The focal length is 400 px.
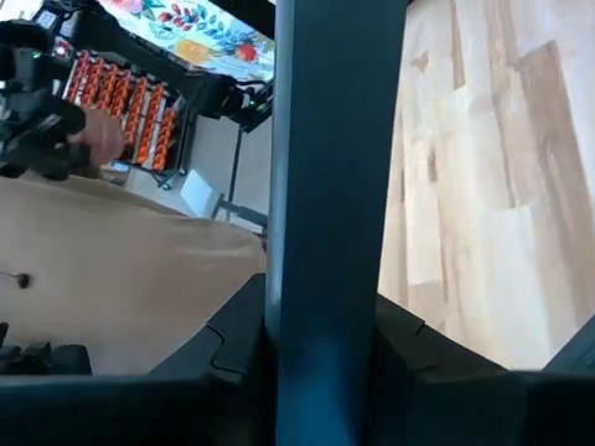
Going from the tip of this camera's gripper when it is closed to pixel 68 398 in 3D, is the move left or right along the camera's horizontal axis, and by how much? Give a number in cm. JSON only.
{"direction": "left", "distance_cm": 2.1}

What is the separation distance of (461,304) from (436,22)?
0.373 meters

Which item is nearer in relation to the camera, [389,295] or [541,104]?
[541,104]

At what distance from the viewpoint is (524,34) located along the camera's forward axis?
435mm

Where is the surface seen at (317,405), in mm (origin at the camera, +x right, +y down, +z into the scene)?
(4, 35, 77)

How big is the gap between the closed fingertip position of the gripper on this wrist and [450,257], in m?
0.353

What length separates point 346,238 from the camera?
0.072m

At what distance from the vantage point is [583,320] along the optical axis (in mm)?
321

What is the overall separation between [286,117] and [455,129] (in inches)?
17.72

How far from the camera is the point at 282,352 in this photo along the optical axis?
0.073 metres

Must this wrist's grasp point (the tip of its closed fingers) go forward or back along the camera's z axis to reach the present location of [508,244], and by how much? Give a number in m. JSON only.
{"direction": "forward", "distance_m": 0.273}

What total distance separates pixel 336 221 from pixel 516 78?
44.3 cm

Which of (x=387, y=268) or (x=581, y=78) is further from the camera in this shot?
(x=387, y=268)

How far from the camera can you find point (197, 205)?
104.5 centimetres

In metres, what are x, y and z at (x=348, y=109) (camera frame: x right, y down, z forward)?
(0.008, -0.019, 0.067)

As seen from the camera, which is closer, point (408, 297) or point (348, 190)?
point (348, 190)

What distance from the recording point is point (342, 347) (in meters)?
0.075

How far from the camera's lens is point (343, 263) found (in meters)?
0.073

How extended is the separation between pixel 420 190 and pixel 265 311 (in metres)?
0.435

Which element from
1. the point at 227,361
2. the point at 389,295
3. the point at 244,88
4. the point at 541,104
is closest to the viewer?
the point at 227,361

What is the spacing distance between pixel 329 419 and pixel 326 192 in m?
0.044

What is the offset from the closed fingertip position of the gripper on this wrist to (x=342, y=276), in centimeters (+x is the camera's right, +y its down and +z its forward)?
(0.7, -0.9, -3.6)

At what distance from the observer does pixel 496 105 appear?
1.434 feet

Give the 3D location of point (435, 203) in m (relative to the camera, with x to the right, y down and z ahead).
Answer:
(0.152, -0.021, 0.460)

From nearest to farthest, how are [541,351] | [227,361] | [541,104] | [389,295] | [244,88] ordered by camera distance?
[227,361] < [541,351] < [541,104] < [389,295] < [244,88]

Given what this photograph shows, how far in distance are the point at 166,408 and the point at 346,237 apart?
0.149 ft

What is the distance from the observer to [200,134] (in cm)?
365.1
